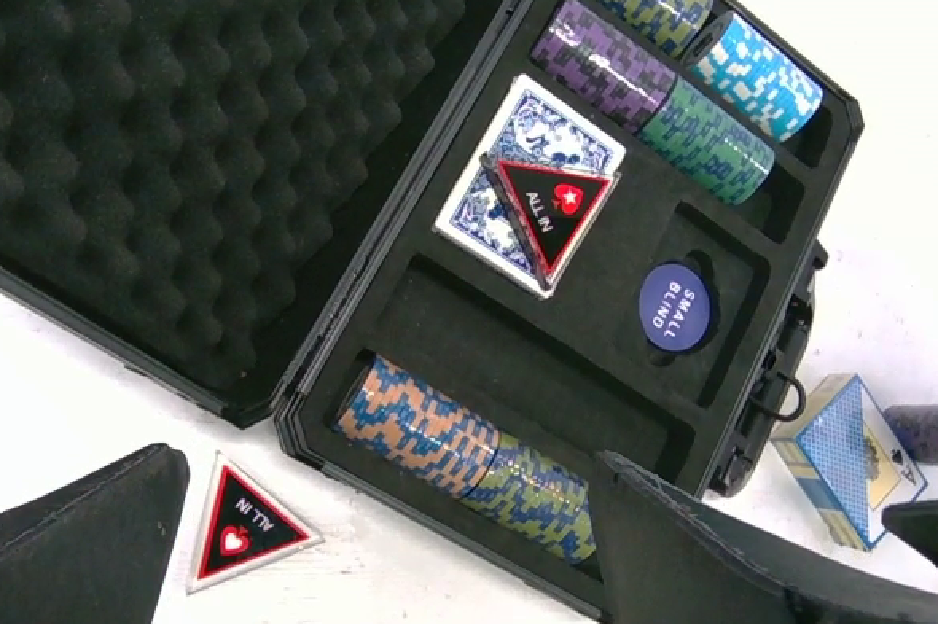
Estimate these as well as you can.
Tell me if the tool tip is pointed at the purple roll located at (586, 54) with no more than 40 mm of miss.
No.
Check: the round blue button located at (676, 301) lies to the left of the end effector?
No.
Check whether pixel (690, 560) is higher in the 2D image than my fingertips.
No.
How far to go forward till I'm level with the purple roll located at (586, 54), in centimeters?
25.4 cm in the pointing direction.
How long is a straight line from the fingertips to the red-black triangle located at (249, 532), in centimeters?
I'd put it at 21.2 cm.
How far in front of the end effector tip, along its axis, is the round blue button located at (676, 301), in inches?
The round blue button located at (676, 301) is 7.6 in ahead.
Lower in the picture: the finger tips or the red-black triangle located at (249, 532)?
In the picture, the red-black triangle located at (249, 532) appears lower than the finger tips.
